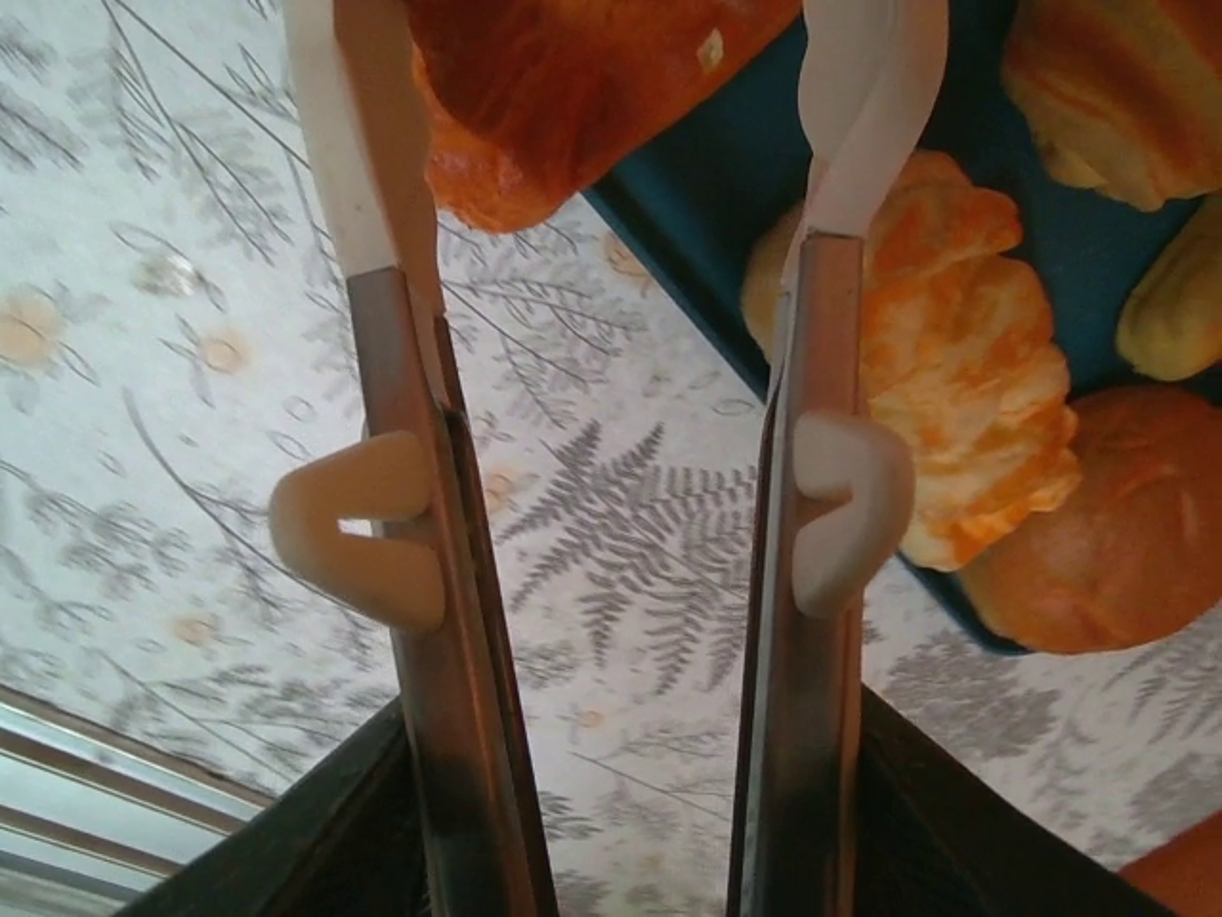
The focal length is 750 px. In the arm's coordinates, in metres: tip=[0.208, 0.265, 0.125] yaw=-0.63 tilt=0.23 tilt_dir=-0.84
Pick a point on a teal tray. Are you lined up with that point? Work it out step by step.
Teal tray: pixel (690, 201)
Where the gripper would land: (521, 373)
Offset right in the image ≈ 0.042 m
Offset up in the image ≈ 0.042 m
Image right, in the arm's axes = (cos(yaw), sin(yaw)) = (cos(-0.63), sin(-0.63)) = (0.808, -0.589)
Image up, in the arm's axes = (-sin(yaw), cos(yaw)) = (0.589, 0.808)
Move = offset right × image right + offset up × image up = 0.042 × (0.808, -0.589) + 0.042 × (0.589, 0.808) = (0.059, 0.009) m
Target = tip + move = (0.208, 0.265) + (0.059, 0.009) = (0.267, 0.274) m
Distance to move = √(0.059² + 0.009²) = 0.060 m
Lined up (within 0.02 m)? 0.060 ≥ 0.02, so no
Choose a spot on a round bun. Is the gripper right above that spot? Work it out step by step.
Round bun: pixel (1114, 572)
Where the gripper would land: (521, 373)
Offset right in the image ≈ 0.161 m
Offset up in the image ≈ -0.061 m
Image right, in the arm's axes = (cos(yaw), sin(yaw)) = (cos(-0.63), sin(-0.63)) = (0.808, -0.589)
Image up, in the arm's axes = (-sin(yaw), cos(yaw)) = (0.589, 0.808)
Move = offset right × image right + offset up × image up = 0.161 × (0.808, -0.589) + (-0.061) × (0.589, 0.808) = (0.094, -0.144) m
Target = tip + move = (0.208, 0.265) + (0.094, -0.144) = (0.302, 0.121) m
Distance to move = √(0.094² + (-0.144)²) = 0.172 m
Lined up (within 0.02 m)? 0.172 ≥ 0.02, so no
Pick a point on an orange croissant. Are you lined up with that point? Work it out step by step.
Orange croissant: pixel (1114, 81)
Where the gripper would land: (521, 373)
Offset right in the image ≈ 0.122 m
Offset up in the image ≈ 0.067 m
Image right, in the arm's axes = (cos(yaw), sin(yaw)) = (cos(-0.63), sin(-0.63)) = (0.808, -0.589)
Image up, in the arm's axes = (-sin(yaw), cos(yaw)) = (0.589, 0.808)
Move = offset right × image right + offset up × image up = 0.122 × (0.808, -0.589) + 0.067 × (0.589, 0.808) = (0.138, -0.018) m
Target = tip + move = (0.208, 0.265) + (0.138, -0.018) = (0.346, 0.247) m
Distance to move = √(0.138² + (-0.018)²) = 0.139 m
Lined up (within 0.02 m)? 0.139 ≥ 0.02, so no
